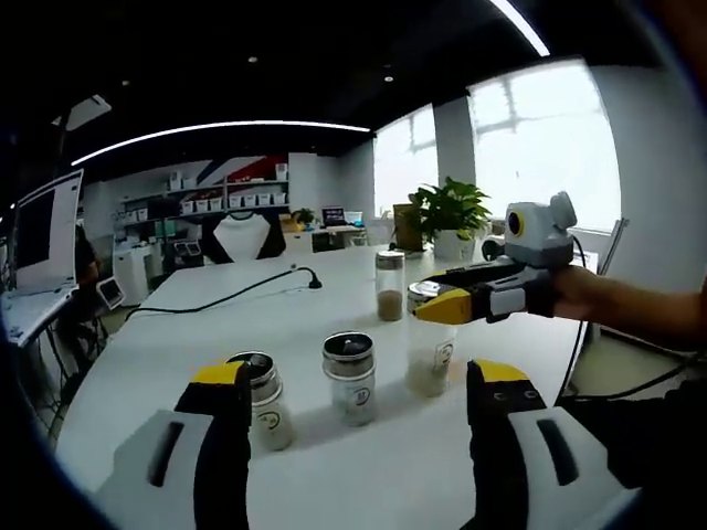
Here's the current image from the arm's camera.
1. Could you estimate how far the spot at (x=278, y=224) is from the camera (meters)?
Roughly 1.228 meters from the viewpoint.
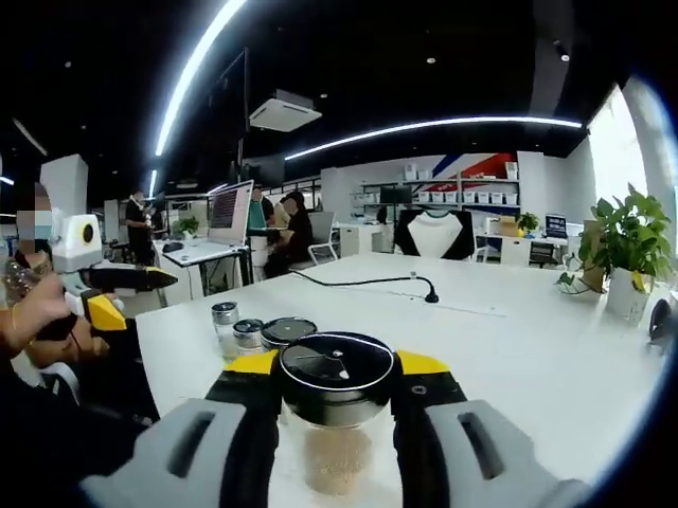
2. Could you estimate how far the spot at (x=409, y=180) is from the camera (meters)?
Roughly 4.970 meters from the viewpoint.
